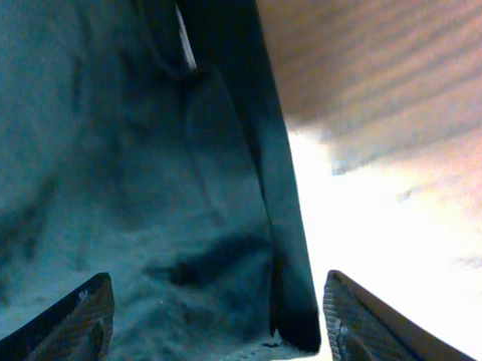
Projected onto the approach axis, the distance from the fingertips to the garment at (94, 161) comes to 55 mm.
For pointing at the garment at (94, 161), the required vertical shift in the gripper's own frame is up.
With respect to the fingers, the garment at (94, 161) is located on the left.
